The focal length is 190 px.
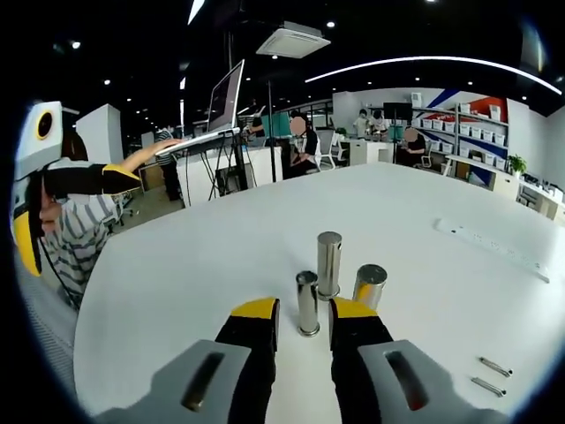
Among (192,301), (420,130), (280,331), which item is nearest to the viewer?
(280,331)

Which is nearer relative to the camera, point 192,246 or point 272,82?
point 192,246

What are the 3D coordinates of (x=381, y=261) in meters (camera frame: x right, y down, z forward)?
(0.106, 0.054, 0.205)

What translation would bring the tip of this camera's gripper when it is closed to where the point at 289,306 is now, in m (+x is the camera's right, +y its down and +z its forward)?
(-0.009, 0.021, 0.032)

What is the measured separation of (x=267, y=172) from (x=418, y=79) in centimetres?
503.3

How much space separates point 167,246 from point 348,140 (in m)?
3.668

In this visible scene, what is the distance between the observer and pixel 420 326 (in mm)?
114

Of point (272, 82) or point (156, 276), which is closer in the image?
point (156, 276)

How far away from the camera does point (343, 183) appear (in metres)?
0.521

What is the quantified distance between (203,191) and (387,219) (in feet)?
6.375

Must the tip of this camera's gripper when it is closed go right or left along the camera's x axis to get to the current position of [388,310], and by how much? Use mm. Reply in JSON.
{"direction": "right", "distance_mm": 82}

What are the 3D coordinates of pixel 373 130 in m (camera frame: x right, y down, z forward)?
(1.907, -2.079, 3.860)

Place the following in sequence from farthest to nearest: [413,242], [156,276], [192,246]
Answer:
[192,246] > [413,242] > [156,276]

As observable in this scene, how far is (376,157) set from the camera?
3205 mm

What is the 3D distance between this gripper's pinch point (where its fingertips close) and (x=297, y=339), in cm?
3.5

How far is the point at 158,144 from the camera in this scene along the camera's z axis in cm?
38.2

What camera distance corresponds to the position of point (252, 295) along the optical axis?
171 millimetres

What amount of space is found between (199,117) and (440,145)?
6084 mm

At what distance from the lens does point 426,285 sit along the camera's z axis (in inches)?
6.09

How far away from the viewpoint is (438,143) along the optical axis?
11.306 ft

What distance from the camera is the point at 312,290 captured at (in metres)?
0.111

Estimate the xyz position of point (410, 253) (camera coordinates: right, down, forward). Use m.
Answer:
(0.155, 0.048, 0.211)

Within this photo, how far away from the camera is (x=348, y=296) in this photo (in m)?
0.163

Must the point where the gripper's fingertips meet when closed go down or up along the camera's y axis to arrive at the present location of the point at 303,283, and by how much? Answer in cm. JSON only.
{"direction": "up", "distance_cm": 2.1}

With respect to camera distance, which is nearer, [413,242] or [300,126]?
[413,242]

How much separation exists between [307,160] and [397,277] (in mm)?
2322

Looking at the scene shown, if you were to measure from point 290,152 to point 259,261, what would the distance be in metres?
2.373
